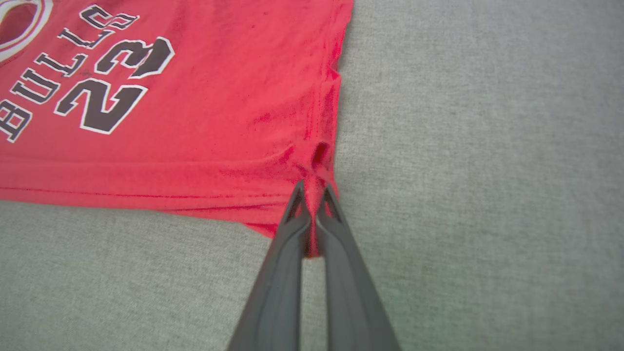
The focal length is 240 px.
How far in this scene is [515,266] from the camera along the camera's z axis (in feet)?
0.365

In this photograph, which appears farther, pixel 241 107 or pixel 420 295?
pixel 241 107

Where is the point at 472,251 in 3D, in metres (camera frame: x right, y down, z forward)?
(0.080, 0.039, 0.116)

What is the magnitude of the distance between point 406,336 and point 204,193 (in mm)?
129

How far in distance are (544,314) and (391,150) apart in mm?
106

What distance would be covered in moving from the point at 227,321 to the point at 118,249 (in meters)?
0.080

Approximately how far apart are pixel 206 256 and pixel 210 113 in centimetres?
9.3

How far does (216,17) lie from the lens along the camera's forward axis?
0.198 metres

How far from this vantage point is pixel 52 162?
0.529ft

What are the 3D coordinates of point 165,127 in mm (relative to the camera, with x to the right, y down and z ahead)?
(-100, -31, 161)

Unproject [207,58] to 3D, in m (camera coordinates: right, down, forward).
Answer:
(-0.079, -0.089, 0.182)

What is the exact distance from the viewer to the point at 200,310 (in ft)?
0.400

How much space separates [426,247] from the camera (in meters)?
0.119

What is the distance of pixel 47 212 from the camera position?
0.153m

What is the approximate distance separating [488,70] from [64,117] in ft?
1.028

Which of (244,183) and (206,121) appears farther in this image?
(206,121)

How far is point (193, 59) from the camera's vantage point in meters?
0.183

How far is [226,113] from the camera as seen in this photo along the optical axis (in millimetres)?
160

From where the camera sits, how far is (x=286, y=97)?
15.7cm

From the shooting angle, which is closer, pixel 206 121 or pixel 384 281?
pixel 384 281

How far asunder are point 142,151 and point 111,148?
25 millimetres
